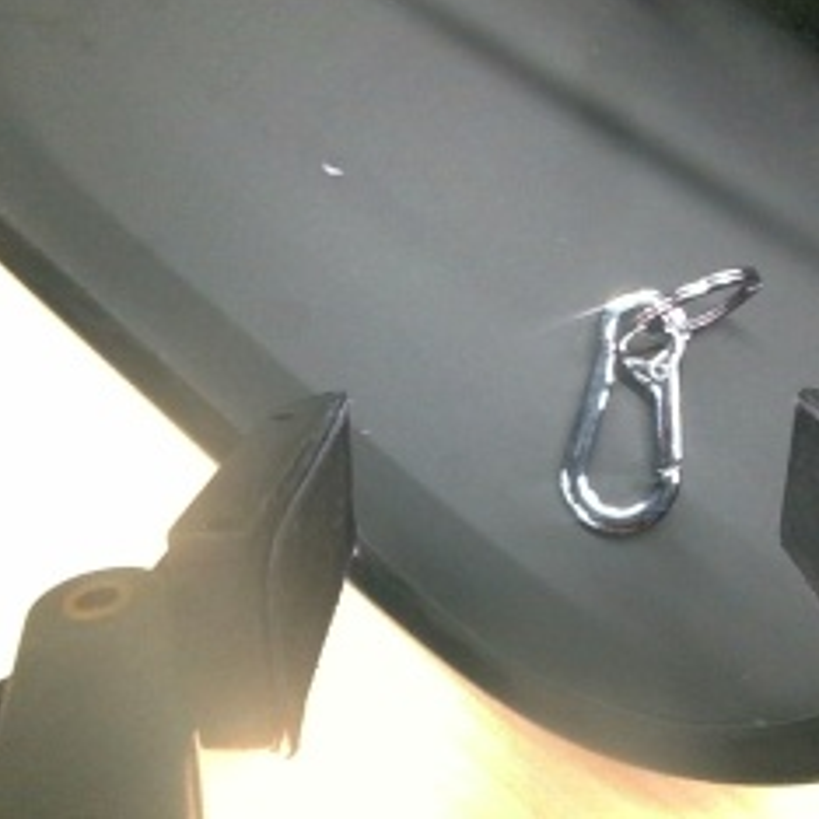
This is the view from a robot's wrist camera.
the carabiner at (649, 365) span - 5.1 centimeters.
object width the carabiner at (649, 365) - 2.0 centimeters.
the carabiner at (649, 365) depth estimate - 15.9 centimeters.
